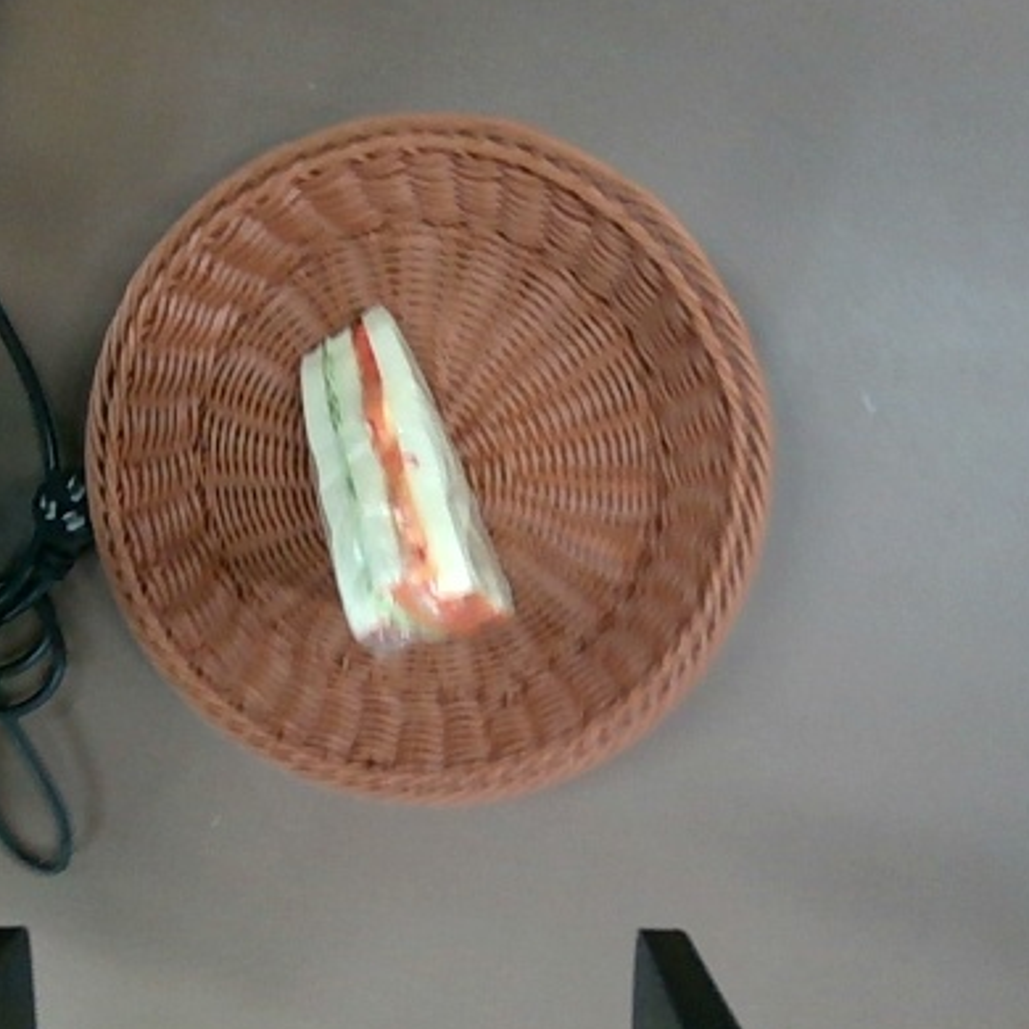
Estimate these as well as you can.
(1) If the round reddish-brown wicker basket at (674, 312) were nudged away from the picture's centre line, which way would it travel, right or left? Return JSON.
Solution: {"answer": "right"}
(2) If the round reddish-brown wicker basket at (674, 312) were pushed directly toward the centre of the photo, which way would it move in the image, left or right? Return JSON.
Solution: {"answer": "left"}
